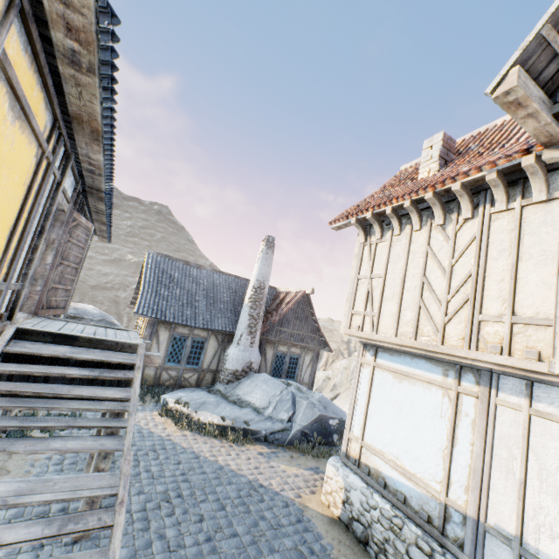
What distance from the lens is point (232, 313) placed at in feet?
47.1

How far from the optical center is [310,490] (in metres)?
7.09

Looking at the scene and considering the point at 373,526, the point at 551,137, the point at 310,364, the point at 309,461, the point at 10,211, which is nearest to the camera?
the point at 10,211

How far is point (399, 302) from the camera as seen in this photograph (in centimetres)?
578

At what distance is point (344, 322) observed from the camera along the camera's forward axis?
7.23 metres

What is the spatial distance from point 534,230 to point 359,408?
5026 millimetres

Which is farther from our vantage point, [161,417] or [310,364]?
[310,364]

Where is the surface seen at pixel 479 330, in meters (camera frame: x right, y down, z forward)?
(3.12, 0.80, 4.35)

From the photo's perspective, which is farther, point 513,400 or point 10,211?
point 513,400

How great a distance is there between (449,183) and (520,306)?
2.31 m

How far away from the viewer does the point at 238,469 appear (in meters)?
7.33

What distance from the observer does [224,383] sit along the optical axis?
1253 centimetres

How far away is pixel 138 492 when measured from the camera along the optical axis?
568cm

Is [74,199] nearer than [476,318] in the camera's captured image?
No

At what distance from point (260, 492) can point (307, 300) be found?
978cm

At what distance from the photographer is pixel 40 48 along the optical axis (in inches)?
101

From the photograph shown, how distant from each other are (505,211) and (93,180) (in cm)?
737

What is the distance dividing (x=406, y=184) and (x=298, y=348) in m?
10.4

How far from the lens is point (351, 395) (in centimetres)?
710

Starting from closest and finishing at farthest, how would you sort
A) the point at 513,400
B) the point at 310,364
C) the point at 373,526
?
the point at 513,400 < the point at 373,526 < the point at 310,364

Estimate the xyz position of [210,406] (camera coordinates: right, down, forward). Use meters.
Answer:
(-2.58, 4.78, 10.52)

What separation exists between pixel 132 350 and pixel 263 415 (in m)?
7.06

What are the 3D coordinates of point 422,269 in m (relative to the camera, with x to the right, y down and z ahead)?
(2.81, -0.20, 5.51)
